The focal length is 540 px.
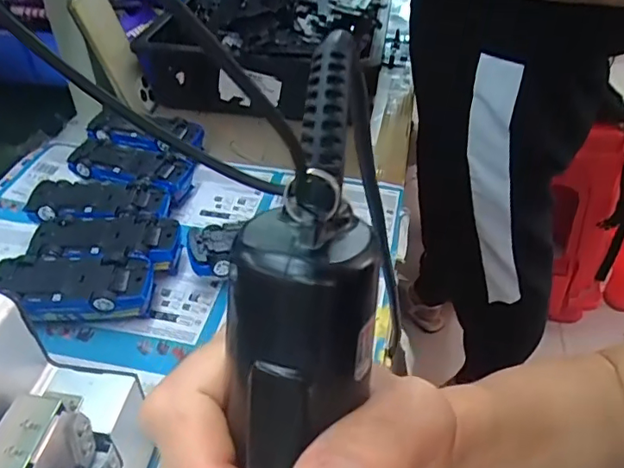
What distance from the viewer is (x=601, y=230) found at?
1.192 metres

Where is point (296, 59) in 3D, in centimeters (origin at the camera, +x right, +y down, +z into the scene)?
(-1.9, -21.7, 67.9)

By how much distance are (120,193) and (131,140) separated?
0.388 feet

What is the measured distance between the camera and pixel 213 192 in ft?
2.006

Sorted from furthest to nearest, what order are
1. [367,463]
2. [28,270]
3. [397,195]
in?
1. [397,195]
2. [28,270]
3. [367,463]

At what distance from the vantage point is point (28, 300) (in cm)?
43.7

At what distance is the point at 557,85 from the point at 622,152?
0.631 metres

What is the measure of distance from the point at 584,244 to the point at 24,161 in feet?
3.714

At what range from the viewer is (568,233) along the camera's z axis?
1236 mm

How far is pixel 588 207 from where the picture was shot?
117.4 centimetres

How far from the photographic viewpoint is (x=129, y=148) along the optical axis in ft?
2.021

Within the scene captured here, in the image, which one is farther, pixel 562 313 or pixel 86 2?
pixel 562 313

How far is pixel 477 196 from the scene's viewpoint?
74.3 centimetres

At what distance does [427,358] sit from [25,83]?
1144 millimetres

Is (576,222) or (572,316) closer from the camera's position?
(576,222)

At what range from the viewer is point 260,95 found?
73.5 cm

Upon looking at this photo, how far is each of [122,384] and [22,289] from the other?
0.574ft

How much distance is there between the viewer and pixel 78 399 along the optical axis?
320 mm

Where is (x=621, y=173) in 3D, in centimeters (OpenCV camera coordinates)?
(64.4, -12.5, 113.6)

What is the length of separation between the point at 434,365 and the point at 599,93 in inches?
38.32

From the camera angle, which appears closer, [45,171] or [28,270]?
[28,270]

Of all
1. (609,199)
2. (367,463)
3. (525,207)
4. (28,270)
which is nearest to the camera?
(367,463)

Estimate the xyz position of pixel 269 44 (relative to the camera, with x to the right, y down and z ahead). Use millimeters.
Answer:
(-55, -244, 703)
